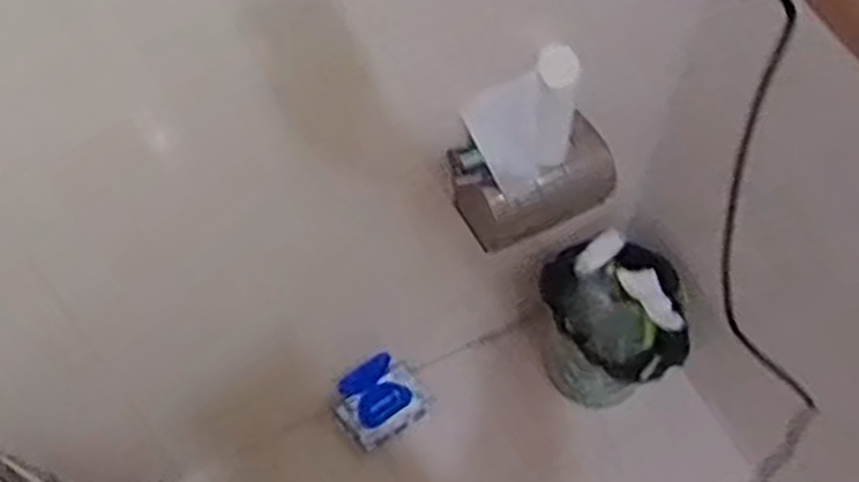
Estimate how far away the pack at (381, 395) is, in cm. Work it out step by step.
Edge pixels: (339, 426), (412, 374)
Physical span ≈ 16.0 cm
Span in the image = √((412 - 339)² + (426 - 374)²) = 90 px
Focal length ≈ 870 px
Distance from the camera = focal length × physical span / span in the image = 870 × 16.0 / 90 = 154.7 cm
